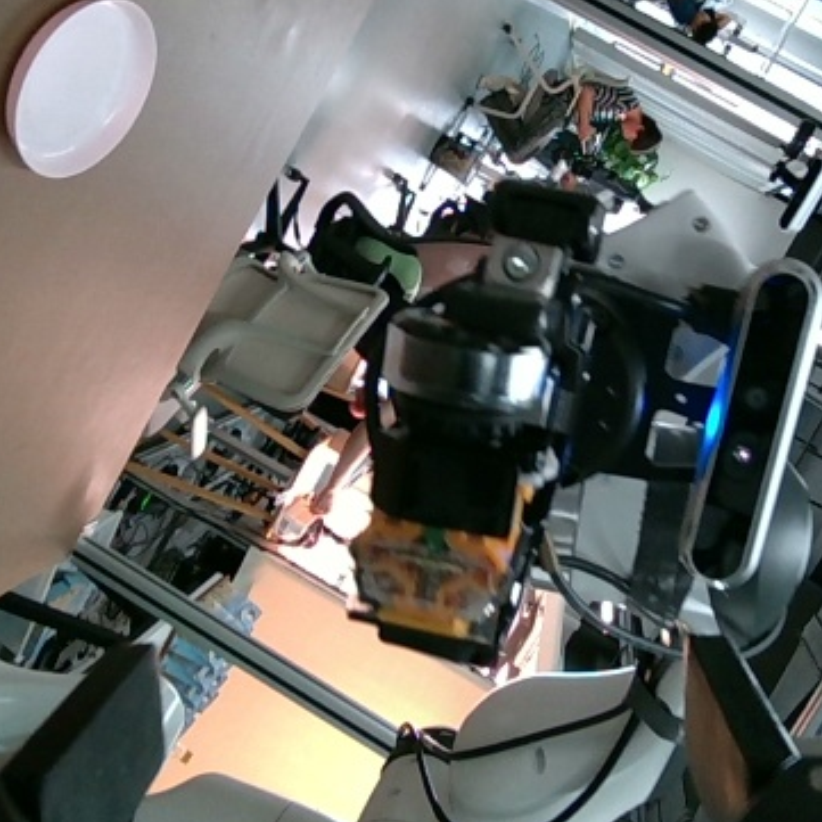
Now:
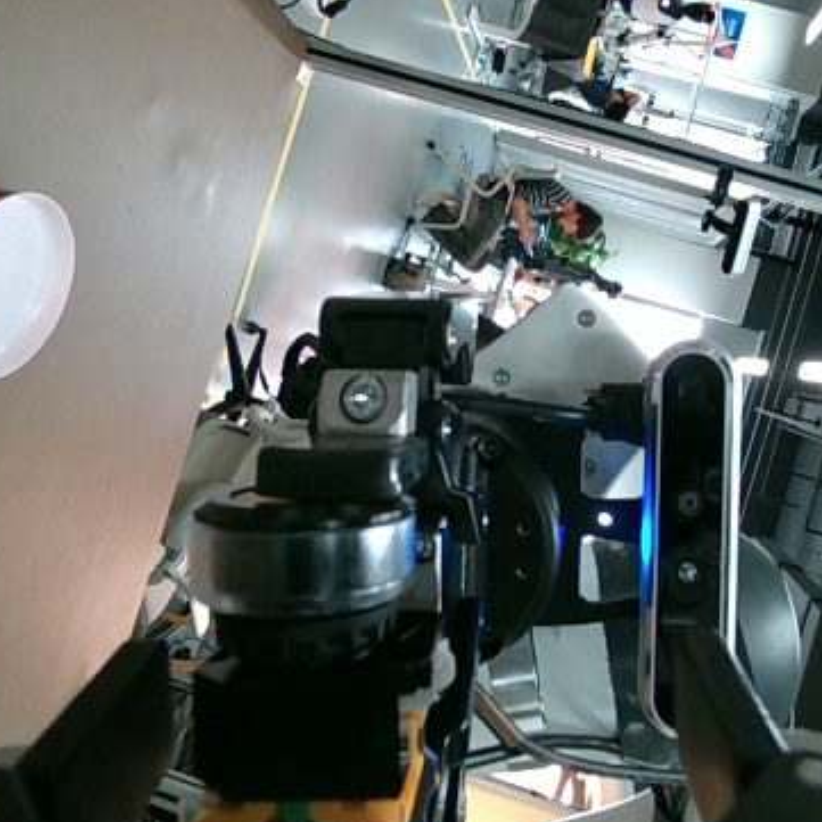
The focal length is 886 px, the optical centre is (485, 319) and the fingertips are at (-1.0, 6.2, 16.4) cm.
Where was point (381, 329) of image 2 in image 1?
[540, 210]
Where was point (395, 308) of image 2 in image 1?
[553, 196]
